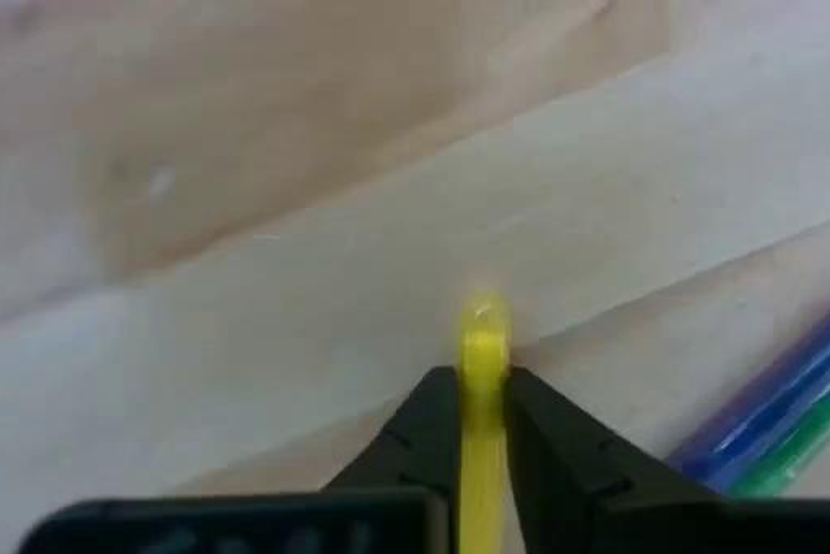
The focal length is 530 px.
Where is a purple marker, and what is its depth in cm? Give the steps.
Position in the image: (718, 454)
Edges: (773, 364), (811, 404)
Size in pixels = √((811 − 773)² + (404 − 364)²) = 55 px
Physical size ≈ 1.2 cm
Distance from the camera = focal length × physical size ÷ size in pixels = 530 × 1.2 ÷ 55 = 11.6 cm
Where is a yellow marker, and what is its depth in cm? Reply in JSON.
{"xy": [488, 317], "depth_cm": 10.0}
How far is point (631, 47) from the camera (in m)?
0.085
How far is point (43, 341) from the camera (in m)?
0.092
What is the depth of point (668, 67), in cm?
8.7
